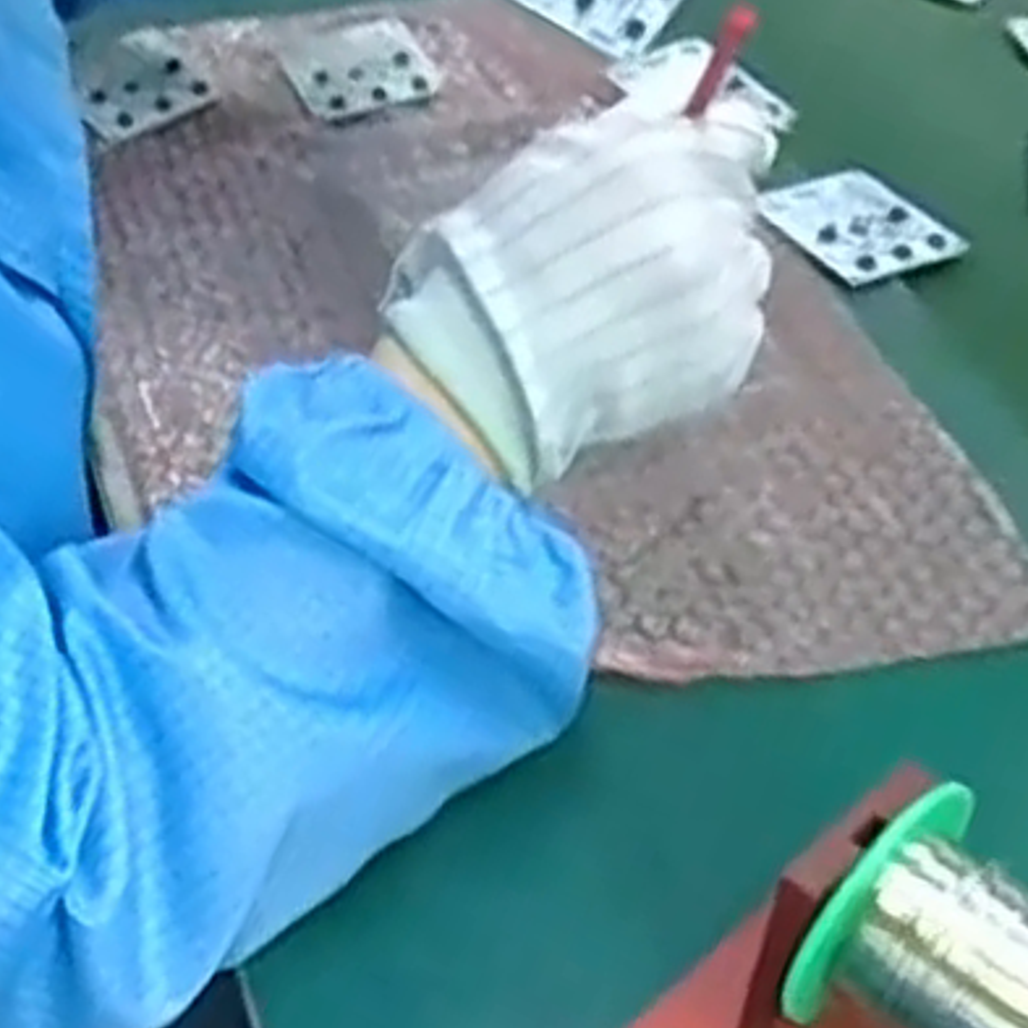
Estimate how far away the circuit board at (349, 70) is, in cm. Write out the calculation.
Opposite edges: (290, 87), (427, 53)
Physical size ≈ 6.7 cm
Apparent size = √((427 − 290)² + (87 − 53)²) = 141 px
Focal length ≈ 1700 px
Distance from the camera = focal length × physical size ÷ apparent size = 1700 × 6.7 ÷ 141 = 80.8 cm
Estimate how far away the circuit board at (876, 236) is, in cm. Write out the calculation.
Opposite edges: (759, 201), (967, 250)
Physical size ≈ 9.2 cm
Apparent size = √((967 − 759)² + (250 − 201)²) = 214 px
Distance from the camera = focal length × physical size ÷ apparent size = 1700 × 9.2 ÷ 214 = 73.1 cm
